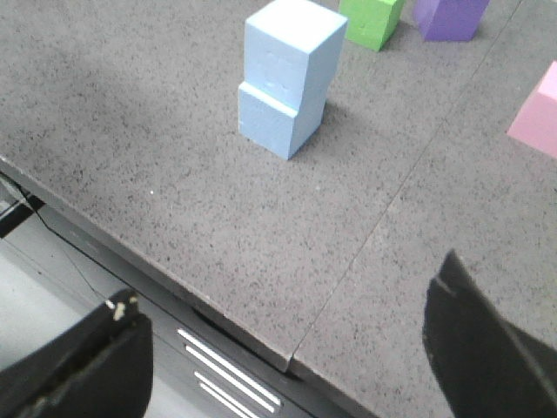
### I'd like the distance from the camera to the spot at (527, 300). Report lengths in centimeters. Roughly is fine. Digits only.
34

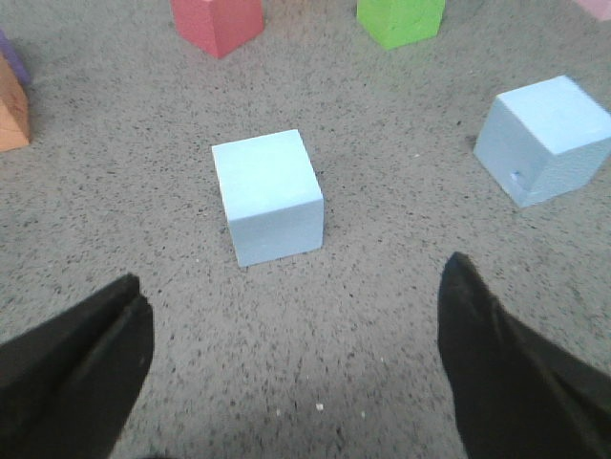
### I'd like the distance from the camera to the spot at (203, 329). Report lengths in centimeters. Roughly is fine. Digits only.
29

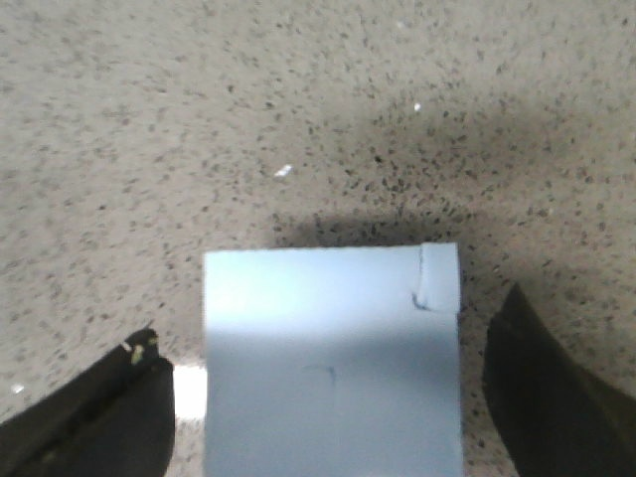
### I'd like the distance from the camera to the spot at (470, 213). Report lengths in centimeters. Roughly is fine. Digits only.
17

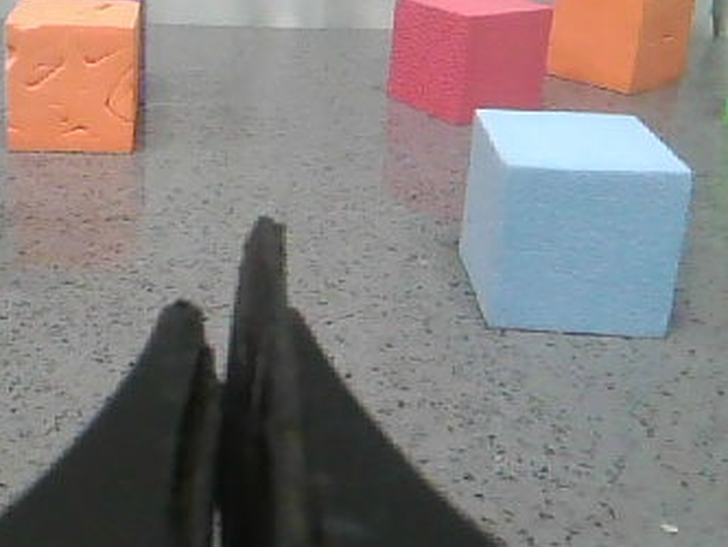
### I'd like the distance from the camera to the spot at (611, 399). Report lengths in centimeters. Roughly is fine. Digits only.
34

